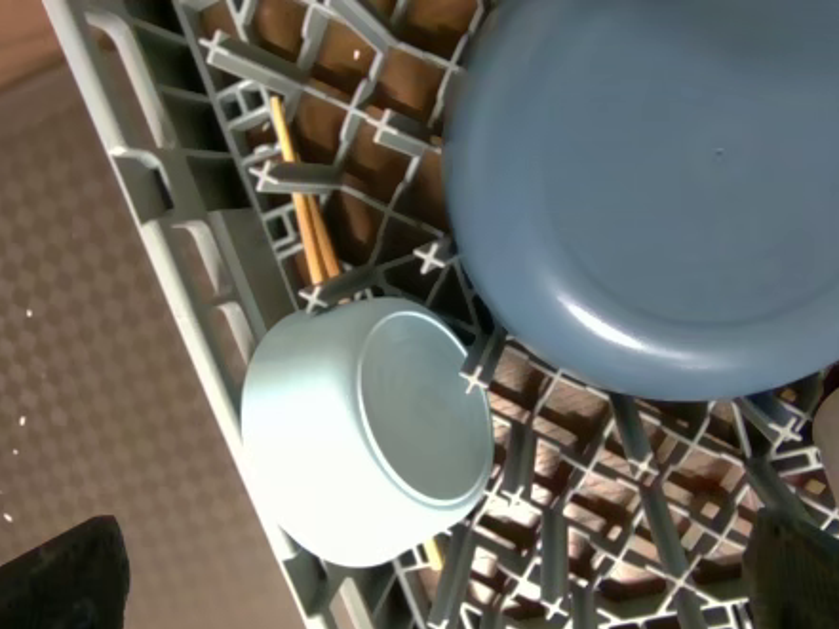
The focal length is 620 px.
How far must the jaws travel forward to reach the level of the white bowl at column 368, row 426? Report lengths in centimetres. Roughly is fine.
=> The along-axis distance from the fingertips to the white bowl at column 368, row 426 works out to 12 centimetres.
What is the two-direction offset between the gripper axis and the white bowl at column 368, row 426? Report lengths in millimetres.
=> The in-plane displacement from the gripper axis to the white bowl at column 368, row 426 amounts to 24 millimetres left and 52 millimetres down.
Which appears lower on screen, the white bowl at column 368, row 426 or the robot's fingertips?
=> The robot's fingertips are lower in the image.
